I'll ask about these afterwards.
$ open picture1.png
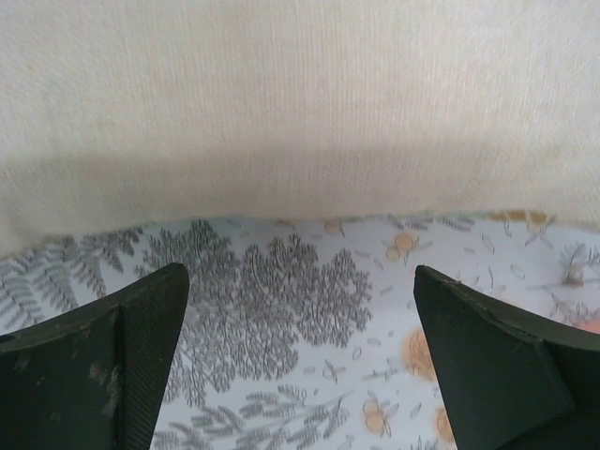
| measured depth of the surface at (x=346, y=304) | 0.224 m |
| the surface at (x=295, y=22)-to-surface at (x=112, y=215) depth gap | 0.023 m |
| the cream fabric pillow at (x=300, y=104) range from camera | 0.127 m |
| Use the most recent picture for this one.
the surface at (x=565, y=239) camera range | 0.241 m |
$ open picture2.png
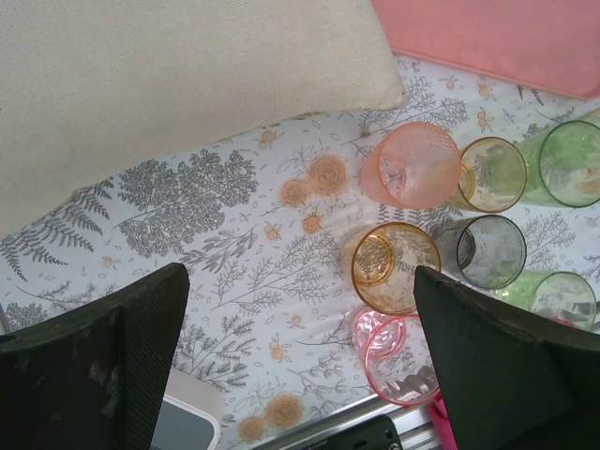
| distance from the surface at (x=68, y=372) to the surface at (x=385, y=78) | 0.325 m |
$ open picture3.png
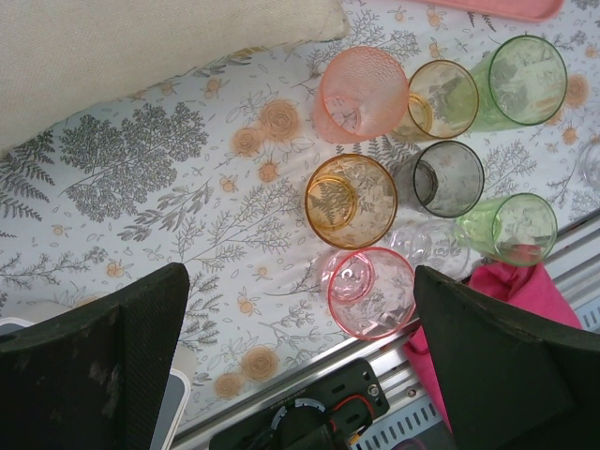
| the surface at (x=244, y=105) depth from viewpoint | 0.389 m |
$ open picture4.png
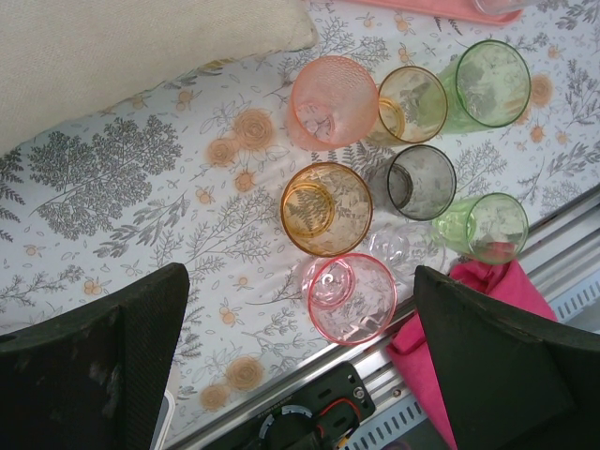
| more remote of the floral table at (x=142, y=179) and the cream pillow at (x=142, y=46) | the floral table |
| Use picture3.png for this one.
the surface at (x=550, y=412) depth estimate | 0.068 m |
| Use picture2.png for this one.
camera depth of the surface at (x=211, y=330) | 0.398 m |
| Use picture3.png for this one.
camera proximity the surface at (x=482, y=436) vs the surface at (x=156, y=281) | the surface at (x=482, y=436) |
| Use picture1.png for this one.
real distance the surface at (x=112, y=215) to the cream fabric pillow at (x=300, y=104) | 0.084 m |
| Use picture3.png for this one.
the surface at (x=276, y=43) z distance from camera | 0.321 m |
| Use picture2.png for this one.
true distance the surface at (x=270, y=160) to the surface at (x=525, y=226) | 0.314 m |
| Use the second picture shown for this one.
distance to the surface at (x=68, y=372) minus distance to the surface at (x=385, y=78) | -0.253 m |
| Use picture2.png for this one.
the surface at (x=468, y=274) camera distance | 0.409 m |
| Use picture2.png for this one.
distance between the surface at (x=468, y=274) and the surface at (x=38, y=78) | 0.430 m |
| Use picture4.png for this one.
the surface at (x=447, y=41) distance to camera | 0.435 m |
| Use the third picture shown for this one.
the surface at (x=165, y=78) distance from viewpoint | 0.304 m |
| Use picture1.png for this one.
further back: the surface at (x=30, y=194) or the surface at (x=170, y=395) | the surface at (x=170, y=395) |
